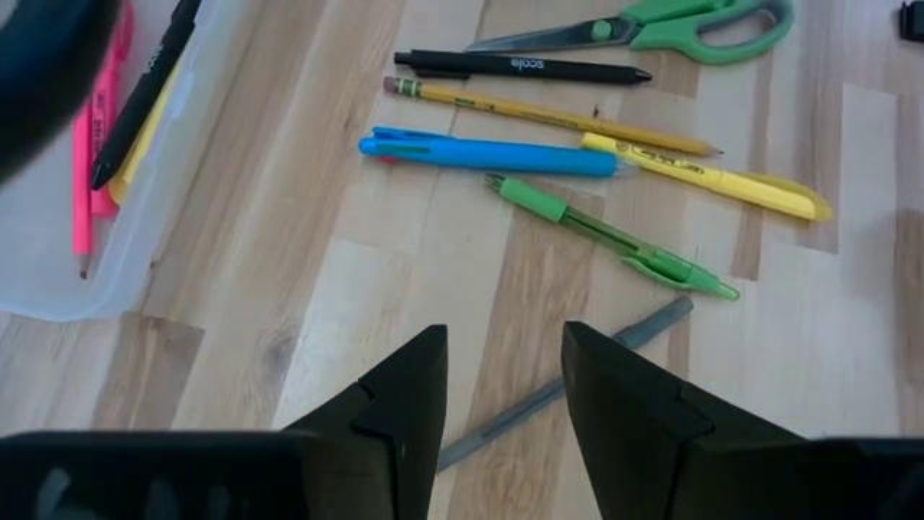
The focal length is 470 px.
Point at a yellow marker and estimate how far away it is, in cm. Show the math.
Location: (771, 192)
Edges: (584, 139), (830, 209)
Size in the image = √((830 − 584)² + (209 − 139)²) = 256 px
Real size ≈ 13.7 cm
Distance from the camera = focal length × real size / size in the image = 470 × 13.7 / 256 = 25.2 cm
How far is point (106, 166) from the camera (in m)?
0.220
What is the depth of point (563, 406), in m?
0.224
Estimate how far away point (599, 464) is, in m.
0.085
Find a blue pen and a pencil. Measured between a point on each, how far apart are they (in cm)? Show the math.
Blue pen: at (396, 143), depth ≈ 23.8 cm
Pencil: at (399, 85), depth ≈ 25.5 cm
Difference across the image ≈ 3.6 cm
Depth difference = 25.5 − 23.8 = 1.7 cm
Distance = √(difference across the image² + depth difference²) = √(3.6² + 1.7²) = 4.0 cm
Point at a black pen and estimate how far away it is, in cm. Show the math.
Location: (435, 64)
Edges: (394, 62), (649, 73)
Size in the image = √((649 − 394)² + (73 − 62)²) = 255 px
Real size ≈ 14.5 cm
Distance from the camera = focal length × real size / size in the image = 470 × 14.5 / 255 = 26.7 cm
